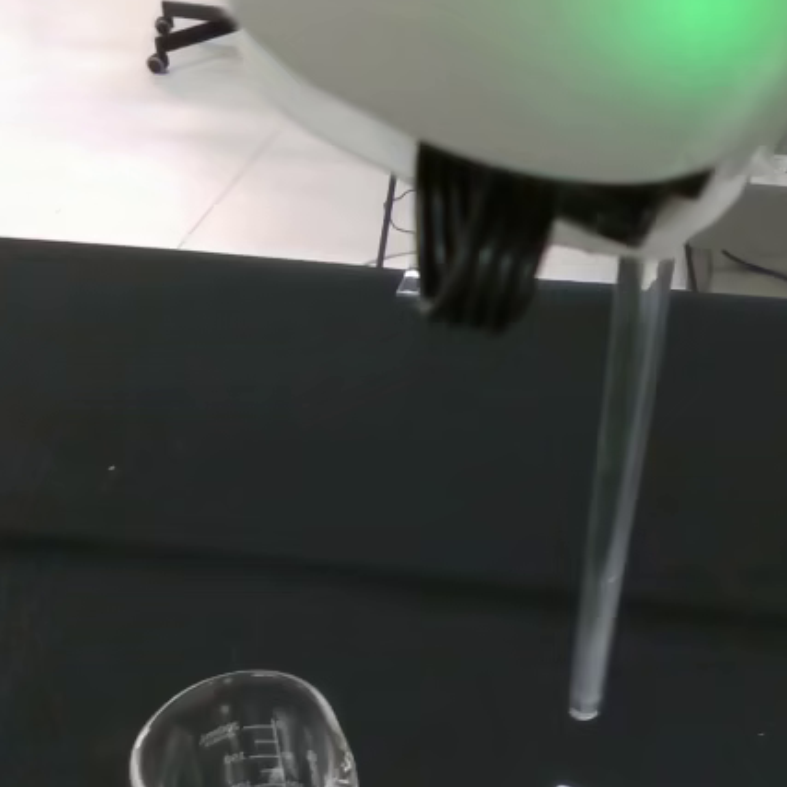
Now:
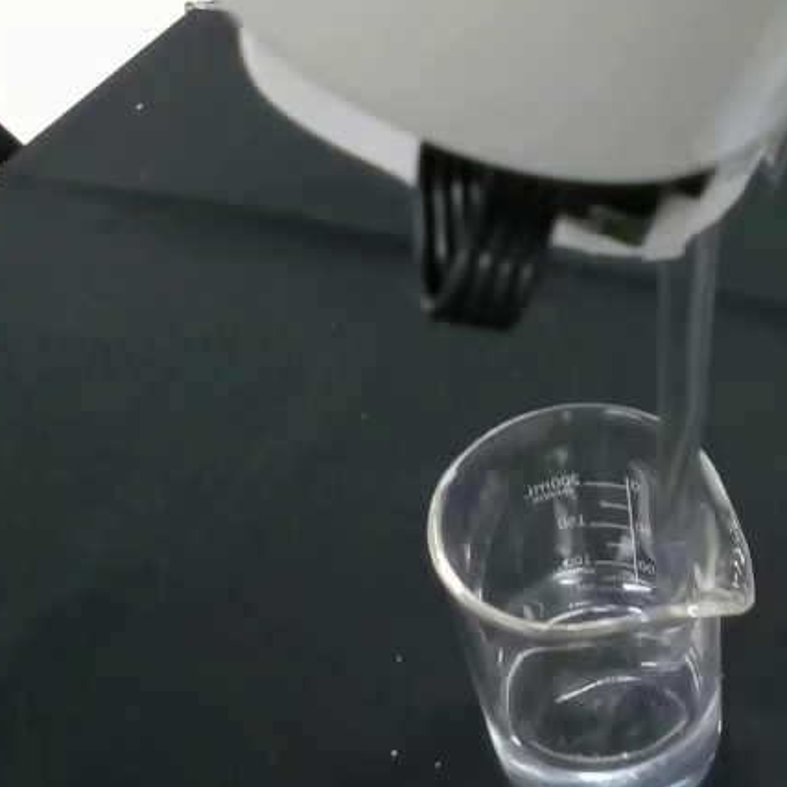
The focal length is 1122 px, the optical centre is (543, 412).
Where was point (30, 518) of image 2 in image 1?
out of view
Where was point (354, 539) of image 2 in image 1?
out of view
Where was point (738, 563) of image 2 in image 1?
[347, 768]
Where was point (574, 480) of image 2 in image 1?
[235, 726]
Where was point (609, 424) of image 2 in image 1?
[256, 684]
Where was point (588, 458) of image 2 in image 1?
[243, 709]
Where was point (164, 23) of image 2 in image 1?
out of view
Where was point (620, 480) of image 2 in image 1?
[267, 722]
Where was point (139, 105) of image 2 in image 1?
out of view
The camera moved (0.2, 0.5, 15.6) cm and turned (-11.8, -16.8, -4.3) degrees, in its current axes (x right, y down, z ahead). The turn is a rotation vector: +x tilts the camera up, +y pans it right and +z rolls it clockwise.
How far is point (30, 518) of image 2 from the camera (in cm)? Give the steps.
Match in image 1: out of view, so can't triangulate
Depth by eye ≈ 39.8 cm
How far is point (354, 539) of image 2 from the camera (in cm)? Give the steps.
Match in image 1: out of view, so can't triangulate
Depth by eye ≈ 37.4 cm
